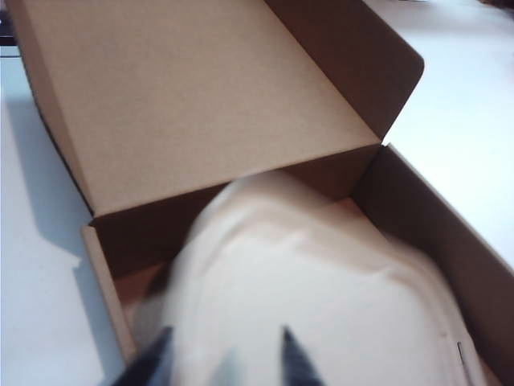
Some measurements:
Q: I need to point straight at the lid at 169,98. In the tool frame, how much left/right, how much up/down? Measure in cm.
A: left by 5.1, then up by 2.1
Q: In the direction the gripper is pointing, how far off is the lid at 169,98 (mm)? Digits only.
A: 162
